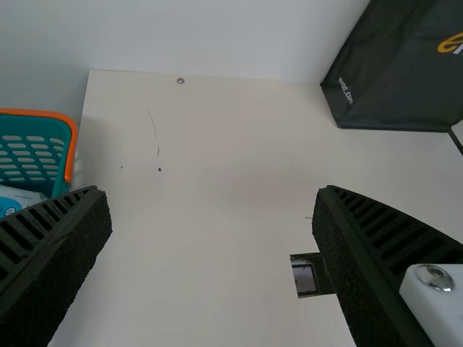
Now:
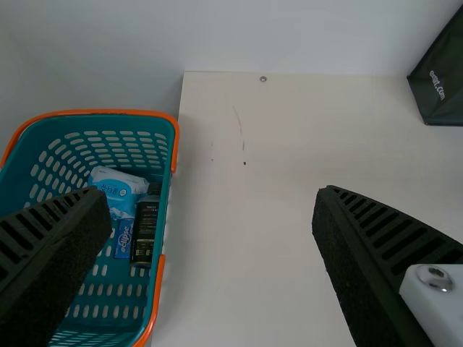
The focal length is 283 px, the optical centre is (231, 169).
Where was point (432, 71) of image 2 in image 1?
[340, 78]
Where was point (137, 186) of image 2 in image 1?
[31, 204]
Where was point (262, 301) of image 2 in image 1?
[181, 326]
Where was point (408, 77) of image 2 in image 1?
[321, 84]
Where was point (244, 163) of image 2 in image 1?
[159, 169]
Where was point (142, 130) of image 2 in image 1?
[32, 134]
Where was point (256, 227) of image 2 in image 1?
[173, 240]
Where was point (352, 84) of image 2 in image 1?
[271, 89]
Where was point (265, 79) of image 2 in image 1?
[182, 81]
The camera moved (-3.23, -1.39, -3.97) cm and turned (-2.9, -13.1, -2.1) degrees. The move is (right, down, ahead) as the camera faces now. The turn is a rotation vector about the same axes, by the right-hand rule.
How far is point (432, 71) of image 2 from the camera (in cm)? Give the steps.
Match in image 1: (340, 78)
Lens distortion: small
Corrected for the turn = (340, 78) rotated by (2.9, 13.1, 2.1) degrees = (430, 55)
Shift in y = 55 − 71 = -16 px
Pixels from centre = 55 − 169 = -114 px
Depth = (focal length × move down − pixels from centre × move ahead) / shift = (283 × (-1.39) − (-114) × (-3.97)) / (-16) = (-393.37 − 452.58) / (-16) = -845.95 / (-16) = 52.9 cm
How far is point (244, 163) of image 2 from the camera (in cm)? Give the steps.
Match in image 1: (159, 169)
Lens distortion: small
Corrected for the turn = (159, 169) rotated by (2.9, 13.1, 2.1) degrees = (225, 153)
Shift in x = 225 − 244 = -19 px
Pixels from centre = 225 − 231 = -6 px
Depth = (focal length × move right − pixels from centre × move ahead) / shift = (283 × (-3.23) − (-6) × (-3.97)) / (-19) = (-914.09 − 23.82) / (-19) = -937.91 / (-19) = 49.4 cm
